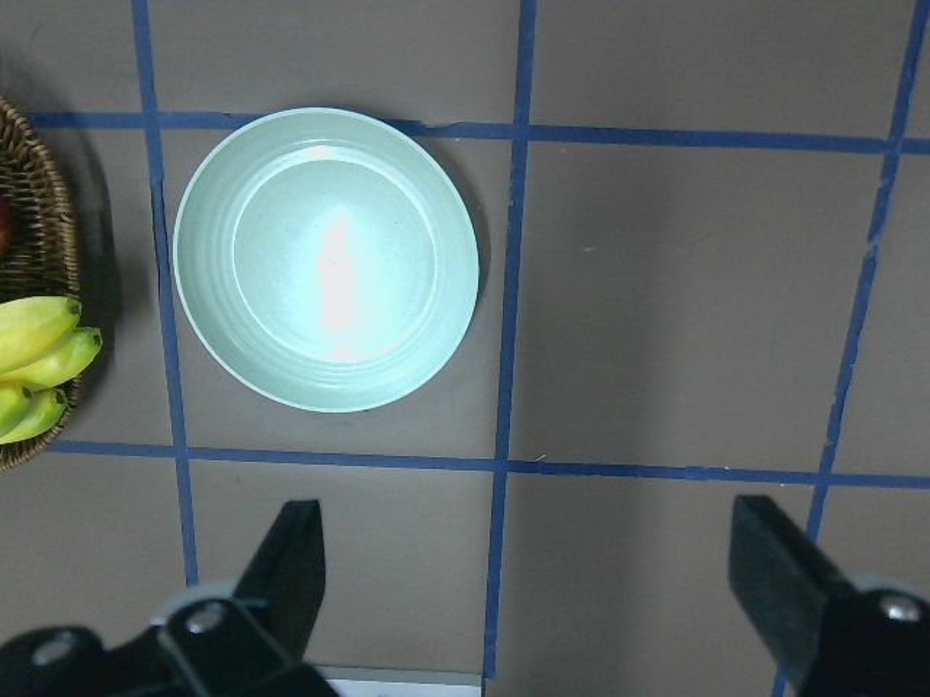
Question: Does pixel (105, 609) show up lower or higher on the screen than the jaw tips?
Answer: lower

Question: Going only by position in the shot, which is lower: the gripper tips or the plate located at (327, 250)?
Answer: the gripper tips

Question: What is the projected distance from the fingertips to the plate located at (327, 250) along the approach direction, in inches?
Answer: about 12.0 inches

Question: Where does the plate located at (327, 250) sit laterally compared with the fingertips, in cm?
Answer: left 11.7 centimeters

